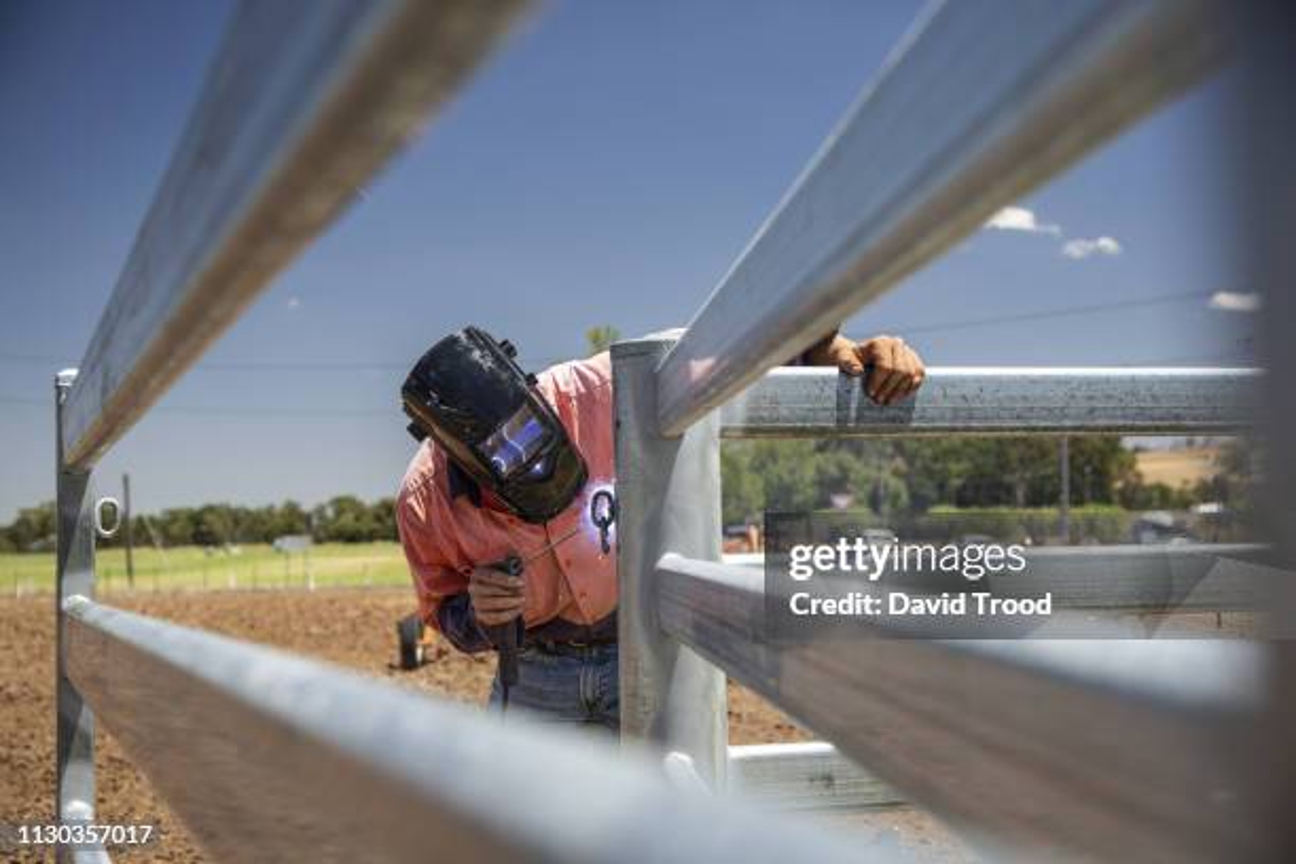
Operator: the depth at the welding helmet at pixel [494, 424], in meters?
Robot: around 3.031 meters
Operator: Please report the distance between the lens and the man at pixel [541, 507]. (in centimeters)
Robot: around 319.9 centimeters
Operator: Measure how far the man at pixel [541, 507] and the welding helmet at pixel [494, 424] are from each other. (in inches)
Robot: around 8.9 inches
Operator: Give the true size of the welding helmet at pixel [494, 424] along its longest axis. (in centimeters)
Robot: around 33.6 centimeters
